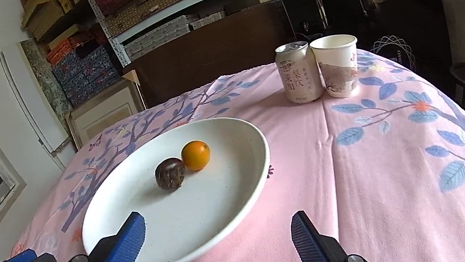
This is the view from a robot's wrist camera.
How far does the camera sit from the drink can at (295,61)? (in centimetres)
Roughly 30.1 cm.
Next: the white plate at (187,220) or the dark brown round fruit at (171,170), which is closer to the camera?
The white plate.
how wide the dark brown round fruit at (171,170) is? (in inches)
Roughly 1.5 in.
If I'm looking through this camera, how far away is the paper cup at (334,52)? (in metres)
Roughly 0.258 m.
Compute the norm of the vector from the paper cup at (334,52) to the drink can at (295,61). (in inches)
Roughly 2.4 in.
